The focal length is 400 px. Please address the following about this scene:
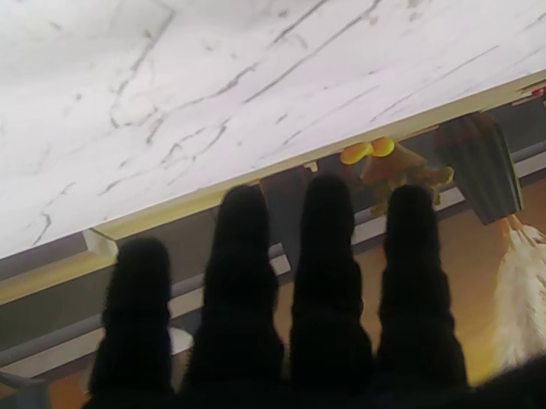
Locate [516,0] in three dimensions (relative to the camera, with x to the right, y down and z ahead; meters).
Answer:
(0.133, -0.113, 0.199)

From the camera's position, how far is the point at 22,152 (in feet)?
0.704

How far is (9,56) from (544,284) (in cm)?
74.7

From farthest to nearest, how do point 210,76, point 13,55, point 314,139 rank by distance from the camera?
1. point 314,139
2. point 210,76
3. point 13,55

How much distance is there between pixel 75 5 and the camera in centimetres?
13.1

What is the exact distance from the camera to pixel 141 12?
14.2cm

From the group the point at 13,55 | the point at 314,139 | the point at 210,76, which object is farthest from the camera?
the point at 314,139

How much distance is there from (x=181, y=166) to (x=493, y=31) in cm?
23.1

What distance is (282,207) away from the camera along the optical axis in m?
0.637

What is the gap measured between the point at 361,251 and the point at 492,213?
24.2 centimetres

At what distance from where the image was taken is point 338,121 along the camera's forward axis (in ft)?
1.068

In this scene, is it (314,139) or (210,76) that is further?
(314,139)

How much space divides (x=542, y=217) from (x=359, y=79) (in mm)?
576

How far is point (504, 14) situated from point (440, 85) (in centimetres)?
9.8

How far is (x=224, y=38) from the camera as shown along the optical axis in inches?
6.62

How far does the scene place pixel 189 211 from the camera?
0.641 m

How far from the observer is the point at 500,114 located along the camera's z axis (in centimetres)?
66.9

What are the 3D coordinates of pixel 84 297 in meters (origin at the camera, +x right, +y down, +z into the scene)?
(-0.256, 0.128, 0.606)

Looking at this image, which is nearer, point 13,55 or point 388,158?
point 13,55

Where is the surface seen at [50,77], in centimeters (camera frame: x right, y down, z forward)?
(-8.3, -4.9, 16.4)

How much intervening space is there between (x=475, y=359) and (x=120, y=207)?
0.602 metres

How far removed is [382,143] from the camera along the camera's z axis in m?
0.661

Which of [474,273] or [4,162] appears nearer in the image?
[4,162]
